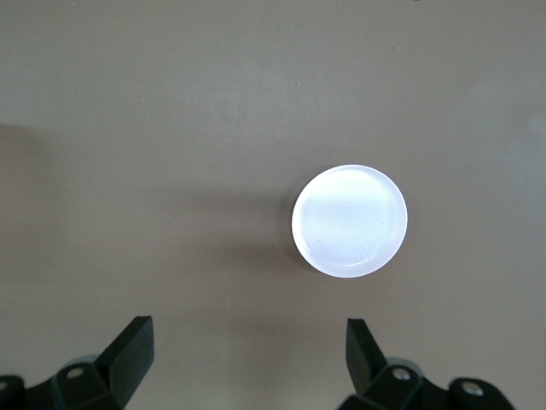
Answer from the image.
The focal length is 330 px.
Query: Side offset from my fingertips to the plate at (350, 217)? Use cm. Answer in a sentence.
Result: Lining my fingers up with the plate at (350, 217) takes a sideways move of 13.7 centimetres to the right.
Query: How far in front of the tool tip does the plate at (350, 217) sit along the tool axis, ignoring sideways offset? Use cm. Answer in a sentence.
Result: Only counting the approach direction, the plate at (350, 217) is forward of the fingertip plane by 37.9 centimetres.
